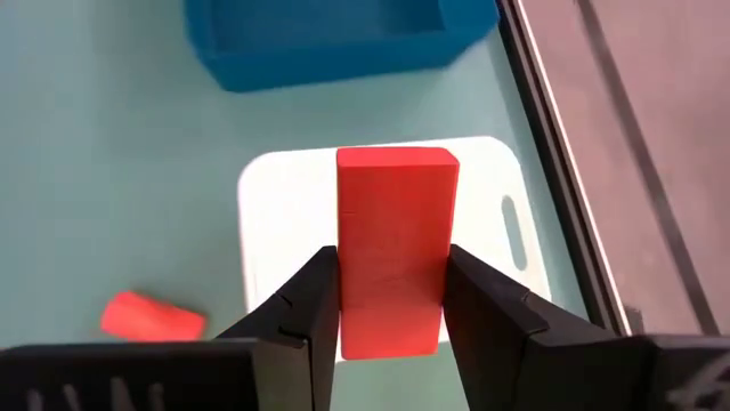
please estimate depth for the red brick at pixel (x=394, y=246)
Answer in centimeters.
~9.2 centimeters
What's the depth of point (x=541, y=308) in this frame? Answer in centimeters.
~6.8 centimeters
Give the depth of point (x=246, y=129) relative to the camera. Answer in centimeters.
~31.8 centimeters
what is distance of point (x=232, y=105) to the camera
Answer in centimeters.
~32.0 centimeters
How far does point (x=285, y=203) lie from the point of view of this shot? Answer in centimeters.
~23.8 centimeters
